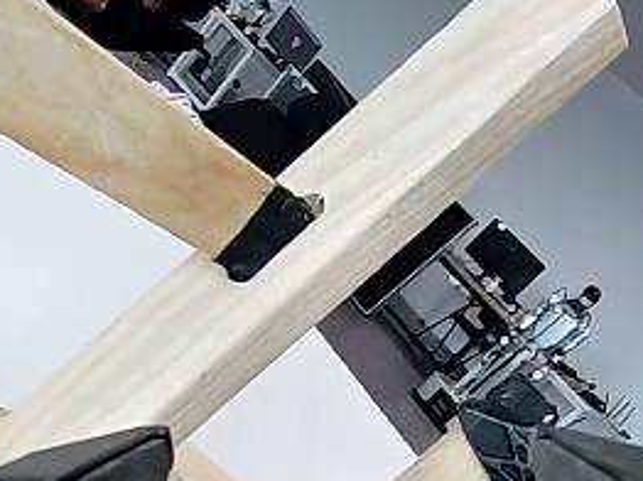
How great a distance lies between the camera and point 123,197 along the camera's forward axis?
0.555 ft

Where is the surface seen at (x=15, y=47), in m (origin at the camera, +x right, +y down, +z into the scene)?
(-0.055, -0.034, 0.147)

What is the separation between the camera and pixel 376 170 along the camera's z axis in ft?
0.655

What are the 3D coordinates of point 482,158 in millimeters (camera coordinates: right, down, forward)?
(42, -21, 203)

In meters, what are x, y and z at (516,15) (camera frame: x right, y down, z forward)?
(0.051, -0.057, 0.209)

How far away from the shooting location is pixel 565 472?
0.274ft

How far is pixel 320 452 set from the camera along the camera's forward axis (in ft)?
1.559

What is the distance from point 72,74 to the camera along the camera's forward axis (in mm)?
154

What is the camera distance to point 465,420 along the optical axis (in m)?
0.303

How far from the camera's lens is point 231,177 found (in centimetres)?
18.1

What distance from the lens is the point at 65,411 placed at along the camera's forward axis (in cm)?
19.2

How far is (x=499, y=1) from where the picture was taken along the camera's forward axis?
0.214 m
